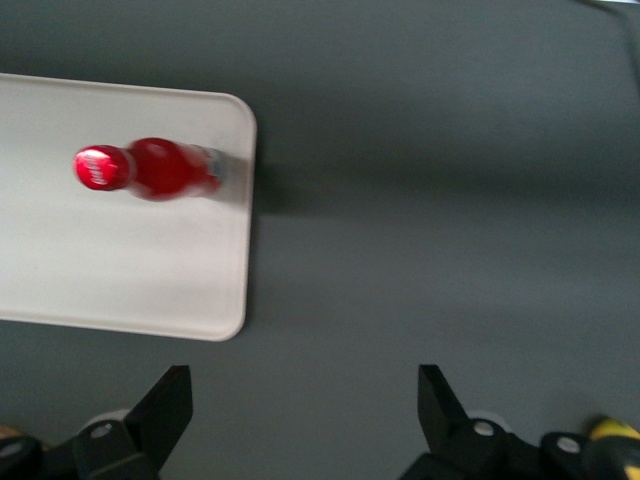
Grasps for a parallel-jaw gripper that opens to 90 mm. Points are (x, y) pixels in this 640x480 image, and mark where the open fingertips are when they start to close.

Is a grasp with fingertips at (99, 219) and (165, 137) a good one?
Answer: Yes

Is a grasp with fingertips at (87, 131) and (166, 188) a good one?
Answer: Yes

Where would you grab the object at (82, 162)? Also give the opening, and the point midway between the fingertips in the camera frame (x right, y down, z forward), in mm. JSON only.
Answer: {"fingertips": [[136, 207], [137, 132]], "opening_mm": 50, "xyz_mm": [-127, -47, 259]}

